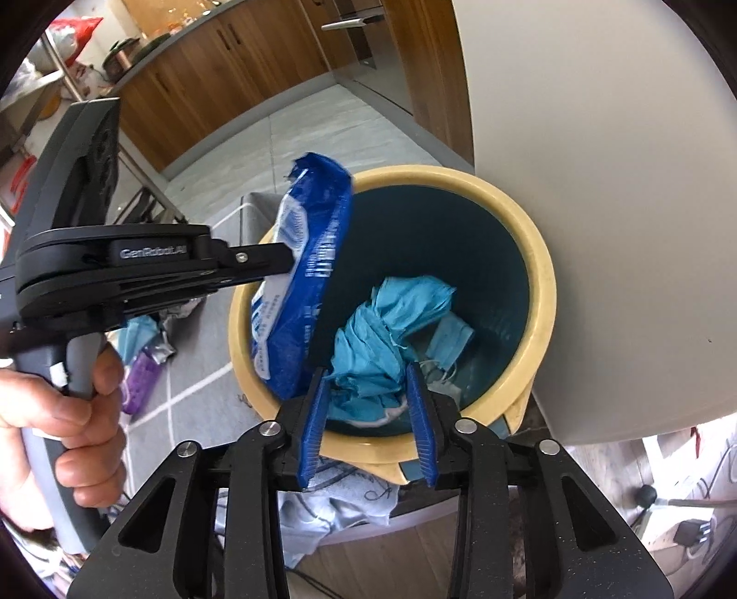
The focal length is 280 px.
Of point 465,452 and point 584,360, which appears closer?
point 465,452

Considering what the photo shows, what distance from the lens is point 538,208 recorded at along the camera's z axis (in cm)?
19.0

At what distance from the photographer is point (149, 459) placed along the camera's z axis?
0.699 feet

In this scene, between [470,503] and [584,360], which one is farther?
[584,360]

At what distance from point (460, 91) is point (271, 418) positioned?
0.504 meters

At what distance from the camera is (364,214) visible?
0.290 m

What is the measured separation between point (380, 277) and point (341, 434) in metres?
0.243

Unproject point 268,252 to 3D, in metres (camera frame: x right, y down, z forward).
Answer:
(-0.054, -0.028, 0.143)

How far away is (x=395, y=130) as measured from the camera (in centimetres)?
78.8

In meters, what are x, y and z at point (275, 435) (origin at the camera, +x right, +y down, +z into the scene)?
(-0.027, 0.038, 0.072)

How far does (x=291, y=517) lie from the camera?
0.242 metres

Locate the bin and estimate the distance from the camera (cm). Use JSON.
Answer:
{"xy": [544, 295], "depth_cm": 15.6}

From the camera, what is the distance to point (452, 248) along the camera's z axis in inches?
11.62

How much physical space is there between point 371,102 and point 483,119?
926mm

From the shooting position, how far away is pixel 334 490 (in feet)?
0.650

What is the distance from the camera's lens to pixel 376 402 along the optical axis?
0.121 metres

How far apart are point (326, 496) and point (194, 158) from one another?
1.843 m
